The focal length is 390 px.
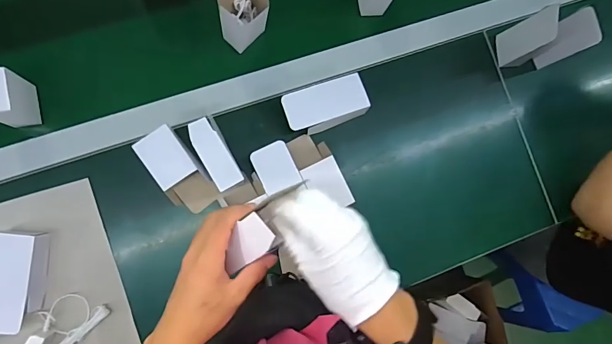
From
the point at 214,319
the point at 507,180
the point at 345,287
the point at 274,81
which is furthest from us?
the point at 507,180

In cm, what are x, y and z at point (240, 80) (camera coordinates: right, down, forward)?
(-12.1, -16.6, 72.0)

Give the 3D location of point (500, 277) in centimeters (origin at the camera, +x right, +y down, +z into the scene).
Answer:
(67.4, 37.0, 138.3)

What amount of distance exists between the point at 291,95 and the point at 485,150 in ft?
1.371

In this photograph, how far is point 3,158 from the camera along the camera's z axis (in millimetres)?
607

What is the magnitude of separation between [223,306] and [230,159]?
286 mm

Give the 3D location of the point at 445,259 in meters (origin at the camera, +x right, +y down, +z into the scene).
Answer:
(0.299, 0.191, 0.854)

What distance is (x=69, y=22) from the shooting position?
2.459 ft

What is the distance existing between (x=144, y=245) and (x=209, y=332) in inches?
12.80

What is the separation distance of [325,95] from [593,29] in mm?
453

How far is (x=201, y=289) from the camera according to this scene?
1.210ft

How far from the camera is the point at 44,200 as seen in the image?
0.692 metres

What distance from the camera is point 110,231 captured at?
0.633 metres

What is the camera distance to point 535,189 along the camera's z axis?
2.546 feet

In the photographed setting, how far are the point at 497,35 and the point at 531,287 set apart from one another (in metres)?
0.708

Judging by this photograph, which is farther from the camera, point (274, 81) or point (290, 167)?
point (274, 81)

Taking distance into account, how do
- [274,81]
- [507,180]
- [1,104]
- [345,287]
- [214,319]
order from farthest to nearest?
[507,180]
[274,81]
[1,104]
[214,319]
[345,287]

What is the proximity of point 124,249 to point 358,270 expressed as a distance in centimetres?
45.9

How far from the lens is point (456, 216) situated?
844 millimetres

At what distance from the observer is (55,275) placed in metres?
0.636

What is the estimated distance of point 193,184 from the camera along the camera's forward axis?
0.653 metres

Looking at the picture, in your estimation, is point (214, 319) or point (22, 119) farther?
point (22, 119)

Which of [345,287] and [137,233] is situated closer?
[345,287]
